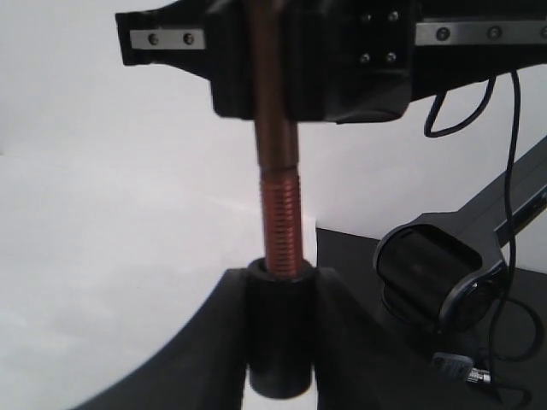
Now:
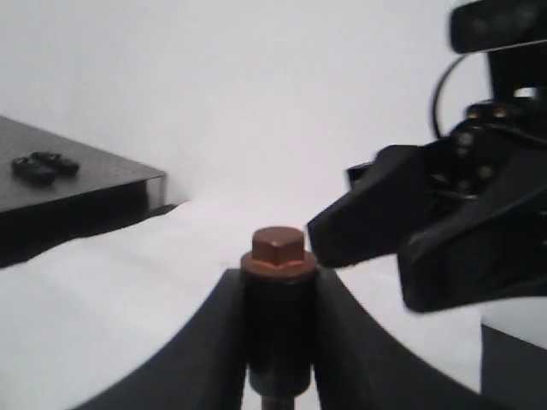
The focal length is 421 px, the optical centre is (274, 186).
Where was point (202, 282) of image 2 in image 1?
[26, 242]
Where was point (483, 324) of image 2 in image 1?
[318, 229]
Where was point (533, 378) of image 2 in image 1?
[360, 267]
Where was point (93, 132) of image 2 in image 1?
out of view
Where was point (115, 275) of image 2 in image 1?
out of view
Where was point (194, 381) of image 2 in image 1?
on the gripper
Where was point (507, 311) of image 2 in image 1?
[336, 215]
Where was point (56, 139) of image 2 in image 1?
out of view
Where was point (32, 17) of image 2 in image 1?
out of view
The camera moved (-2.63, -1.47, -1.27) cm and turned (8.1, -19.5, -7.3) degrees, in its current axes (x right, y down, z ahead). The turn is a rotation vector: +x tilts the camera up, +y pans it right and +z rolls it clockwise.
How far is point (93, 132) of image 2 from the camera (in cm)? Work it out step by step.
In image 1: out of view, so can't triangulate
Depth by eye ≈ 95.4 cm
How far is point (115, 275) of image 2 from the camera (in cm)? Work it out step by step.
In image 1: out of view, so can't triangulate
Depth by eye ≈ 60.1 cm
